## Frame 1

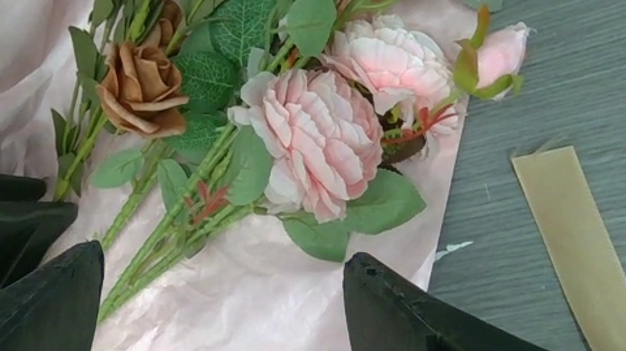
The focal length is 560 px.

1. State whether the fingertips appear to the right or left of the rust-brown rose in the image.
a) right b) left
a
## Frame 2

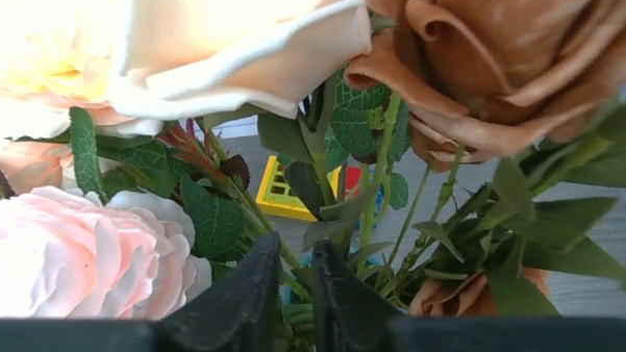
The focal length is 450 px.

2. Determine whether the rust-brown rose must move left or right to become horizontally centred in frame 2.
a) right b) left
b
